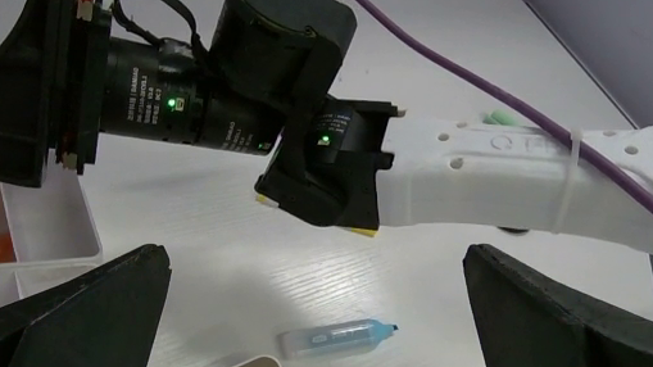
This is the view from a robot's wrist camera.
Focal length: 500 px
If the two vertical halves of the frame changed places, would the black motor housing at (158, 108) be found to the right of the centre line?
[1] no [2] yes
[2] yes
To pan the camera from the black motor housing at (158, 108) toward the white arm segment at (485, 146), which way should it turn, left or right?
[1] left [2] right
[2] right
